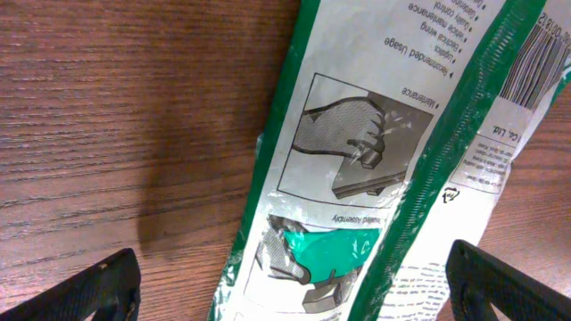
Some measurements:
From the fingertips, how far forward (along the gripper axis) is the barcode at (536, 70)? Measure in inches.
1.8 in in the pointing direction.

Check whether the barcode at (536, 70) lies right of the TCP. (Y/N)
Y

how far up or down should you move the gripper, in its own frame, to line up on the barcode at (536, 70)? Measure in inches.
The gripper should go 2.1 in up.

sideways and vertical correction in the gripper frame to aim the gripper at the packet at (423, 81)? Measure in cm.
Go 4.7 cm right and 5.3 cm up.

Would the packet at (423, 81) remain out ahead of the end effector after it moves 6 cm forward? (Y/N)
N

